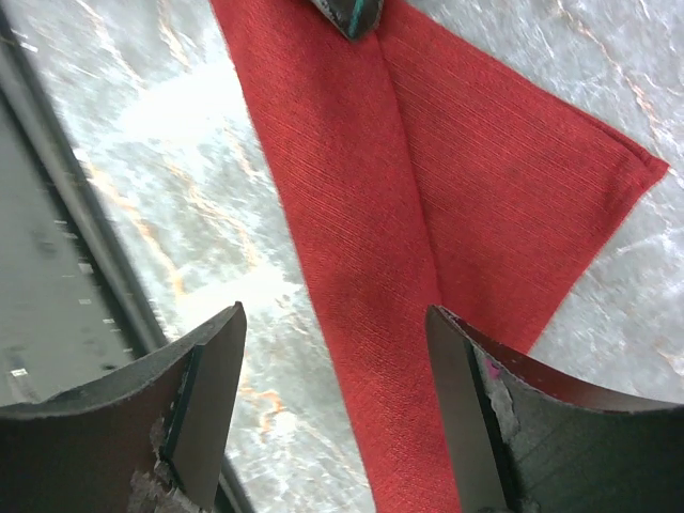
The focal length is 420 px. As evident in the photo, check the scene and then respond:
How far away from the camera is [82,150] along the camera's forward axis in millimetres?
195

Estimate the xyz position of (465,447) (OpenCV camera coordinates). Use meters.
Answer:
(0.032, 0.048, 0.105)

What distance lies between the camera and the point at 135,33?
0.592ft

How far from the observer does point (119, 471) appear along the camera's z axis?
0.065 metres

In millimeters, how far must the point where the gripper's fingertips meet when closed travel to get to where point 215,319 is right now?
42

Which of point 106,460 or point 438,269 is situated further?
point 438,269

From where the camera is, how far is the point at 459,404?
10.9cm

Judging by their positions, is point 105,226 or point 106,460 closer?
point 106,460

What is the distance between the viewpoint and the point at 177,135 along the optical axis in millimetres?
191

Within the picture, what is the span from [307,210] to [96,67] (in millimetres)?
117

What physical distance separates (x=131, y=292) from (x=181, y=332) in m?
0.032

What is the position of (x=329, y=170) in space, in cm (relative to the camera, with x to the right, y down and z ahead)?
(-0.4, -3.4, 16.5)

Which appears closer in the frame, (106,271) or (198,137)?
(198,137)

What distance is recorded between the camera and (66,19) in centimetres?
18.1

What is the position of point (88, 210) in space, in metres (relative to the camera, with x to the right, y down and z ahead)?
(-0.123, -0.023, 0.203)

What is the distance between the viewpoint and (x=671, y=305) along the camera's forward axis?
0.199m

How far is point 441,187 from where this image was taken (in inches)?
7.45

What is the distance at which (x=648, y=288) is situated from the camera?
19.8 centimetres

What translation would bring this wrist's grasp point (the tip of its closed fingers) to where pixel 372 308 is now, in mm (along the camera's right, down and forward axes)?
(15, 0, 26)

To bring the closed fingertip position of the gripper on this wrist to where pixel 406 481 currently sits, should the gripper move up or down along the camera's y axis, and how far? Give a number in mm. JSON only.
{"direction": "down", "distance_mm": 81}

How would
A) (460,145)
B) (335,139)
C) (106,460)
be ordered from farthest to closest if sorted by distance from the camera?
1. (460,145)
2. (335,139)
3. (106,460)

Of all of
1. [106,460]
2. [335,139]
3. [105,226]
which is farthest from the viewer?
[105,226]

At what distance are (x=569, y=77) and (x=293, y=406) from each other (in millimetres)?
205

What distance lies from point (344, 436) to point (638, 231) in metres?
0.179

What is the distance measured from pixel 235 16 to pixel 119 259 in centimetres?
12.7

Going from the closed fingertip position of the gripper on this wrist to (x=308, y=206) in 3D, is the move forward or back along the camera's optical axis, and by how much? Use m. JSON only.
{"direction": "forward", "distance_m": 0.022}

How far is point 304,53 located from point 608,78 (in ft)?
0.422
